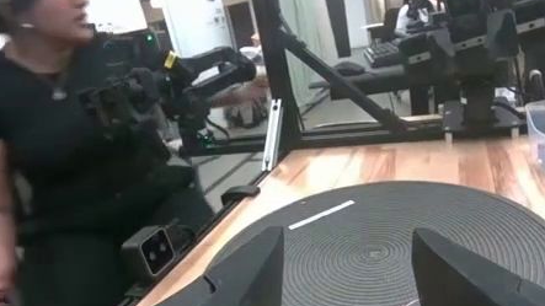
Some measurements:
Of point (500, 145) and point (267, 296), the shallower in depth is point (267, 296).
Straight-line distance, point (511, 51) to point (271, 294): 52.0 cm.
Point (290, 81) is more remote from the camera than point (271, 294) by 72.1 cm.
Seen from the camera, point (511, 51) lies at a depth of 47.9 cm.
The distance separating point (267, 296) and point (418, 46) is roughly 53.9 cm.
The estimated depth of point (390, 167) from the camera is 62.8 cm.
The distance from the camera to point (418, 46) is 54.7 cm.
